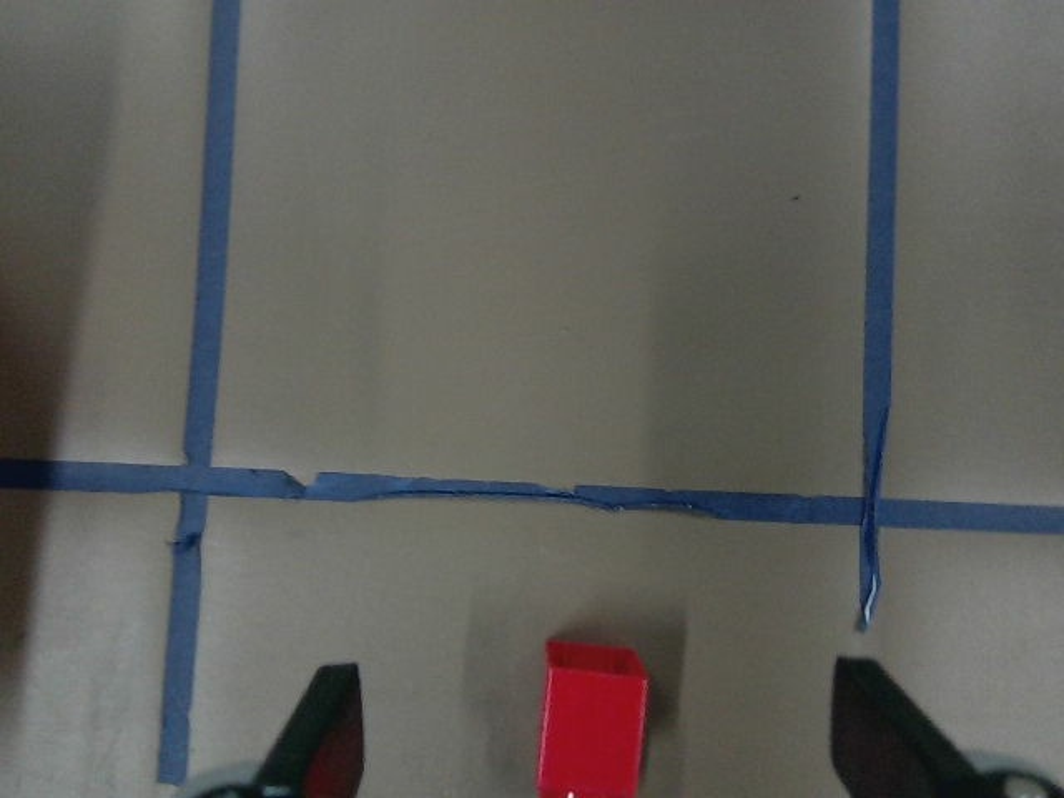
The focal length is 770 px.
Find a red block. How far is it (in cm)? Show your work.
Position in the image: (596, 682)
Edge pixels: (542, 718), (643, 725)
Size in pixels = √((643 − 542)² + (725 − 718)²) = 101 px
Actual size ≈ 3.1 cm
Depth = focal length × actual size ÷ size in pixels = 770 × 3.1 ÷ 101 = 23.6 cm
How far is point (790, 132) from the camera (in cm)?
27.5
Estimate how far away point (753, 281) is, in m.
0.27
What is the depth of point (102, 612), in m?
0.27
